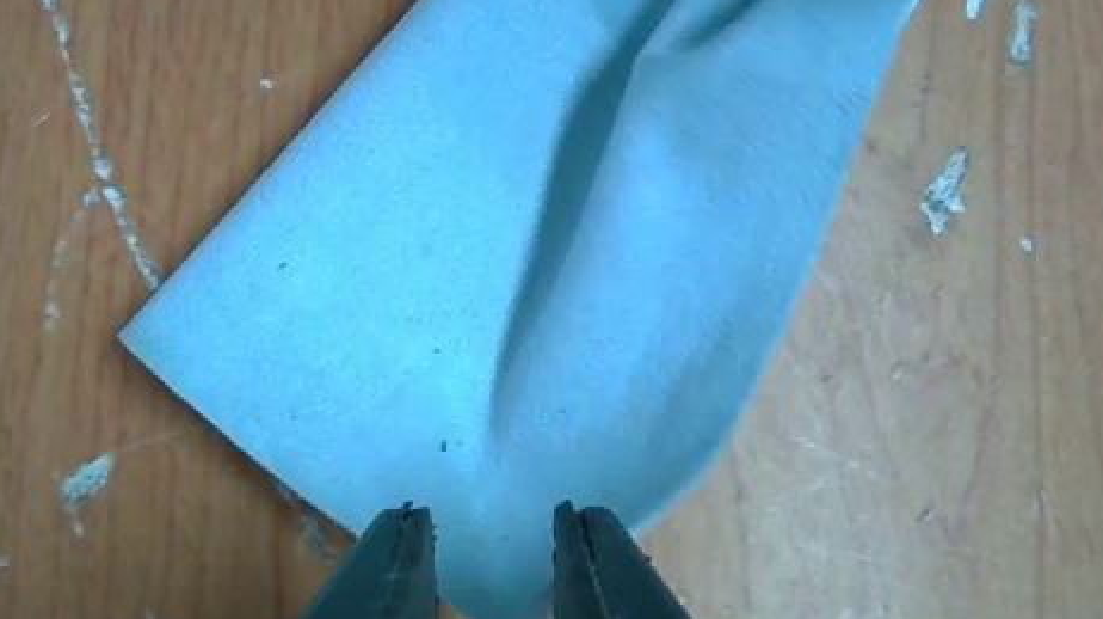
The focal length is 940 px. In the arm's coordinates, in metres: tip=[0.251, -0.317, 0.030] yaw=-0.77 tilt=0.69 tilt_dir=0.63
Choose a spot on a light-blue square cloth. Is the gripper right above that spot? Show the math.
Light-blue square cloth: pixel (502, 292)
Spot straight below the gripper: (475, 551)
Offset right in the picture ≈ 0.004 m
Offset up in the picture ≈ 0.032 m
Picture right, in the arm's axes = (cos(yaw), sin(yaw)) = (cos(-0.77), sin(-0.77)) = (0.718, -0.696)
Picture up, in the arm's axes = (-sin(yaw), cos(yaw)) = (0.696, 0.718)
Move = offset right × picture right + offset up × picture up = 0.004 × (0.718, -0.696) + 0.032 × (0.696, 0.718) = (0.025, 0.020) m
Target = tip + move = (0.251, -0.317) + (0.025, 0.020) = (0.276, -0.297) m
Length of the move = √(0.025² + 0.020²) = 0.032 m
Lined up (within 0.02 m)? 0.032 ≥ 0.02, so no
